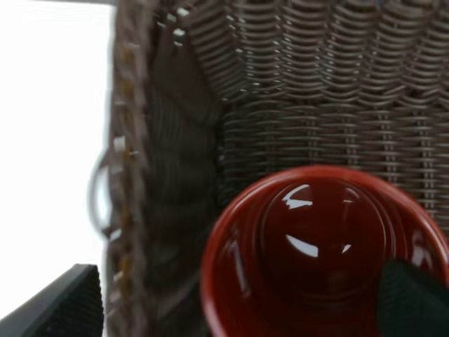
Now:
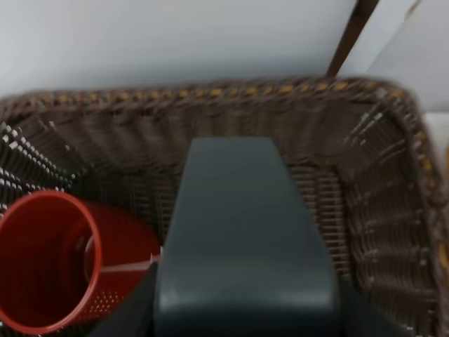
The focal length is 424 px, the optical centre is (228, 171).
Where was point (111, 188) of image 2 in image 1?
[280, 120]
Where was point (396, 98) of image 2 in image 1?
out of view
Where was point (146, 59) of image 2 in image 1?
out of view
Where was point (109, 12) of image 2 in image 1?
out of view
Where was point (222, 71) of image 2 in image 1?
out of view
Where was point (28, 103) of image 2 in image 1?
out of view
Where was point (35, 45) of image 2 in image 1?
out of view
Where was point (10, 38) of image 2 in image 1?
out of view
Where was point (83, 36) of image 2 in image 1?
out of view
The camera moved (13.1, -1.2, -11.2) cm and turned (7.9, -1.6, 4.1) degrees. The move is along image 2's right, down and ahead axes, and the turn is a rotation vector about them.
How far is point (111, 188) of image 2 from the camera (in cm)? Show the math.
Same point in image 1: (280, 120)
Lens distortion: small
With the camera's turn undone = (280, 120) rotated by (-7.9, 1.6, -4.1) degrees = (290, 175)
Parallax in x = 290 − 111 = 179 px
Pixels from centre = 290 − 228 = 62 px
Depth = (focal length × move right − pixels from centre × move ahead) / parallax = (424 × 13.1 − 62 × (-11.2)) / 179 = (5554.4 − (-694.4)) / 179 = 6248.8 / 179 = 34.9 cm
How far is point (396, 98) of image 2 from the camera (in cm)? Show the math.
Same point in image 1: out of view, so can't triangulate
Depth by eye ≈ 25.9 cm
